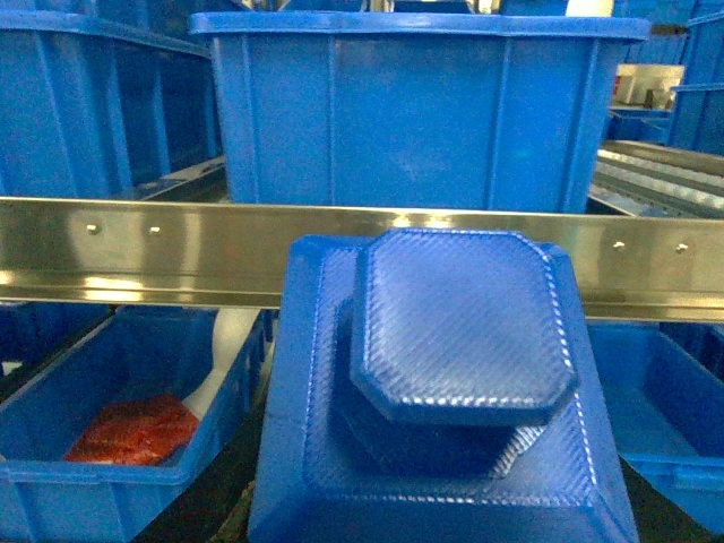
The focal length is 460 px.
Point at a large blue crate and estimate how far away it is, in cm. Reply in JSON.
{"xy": [421, 110], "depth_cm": 36.5}
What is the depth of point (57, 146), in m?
0.391
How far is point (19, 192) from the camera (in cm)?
41.2
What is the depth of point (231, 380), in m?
0.816
